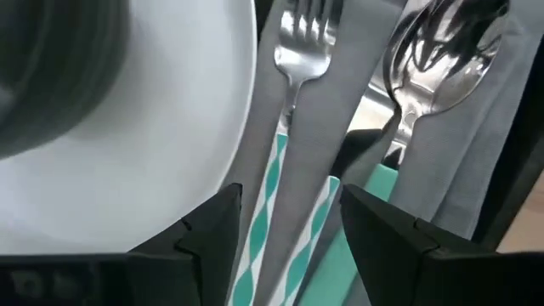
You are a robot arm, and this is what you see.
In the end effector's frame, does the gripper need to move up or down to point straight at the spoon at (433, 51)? up
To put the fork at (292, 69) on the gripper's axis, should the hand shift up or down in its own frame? up
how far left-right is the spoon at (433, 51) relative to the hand 6.2 cm right
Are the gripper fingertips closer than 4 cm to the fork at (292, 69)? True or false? false
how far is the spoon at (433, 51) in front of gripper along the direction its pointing 3.5 cm
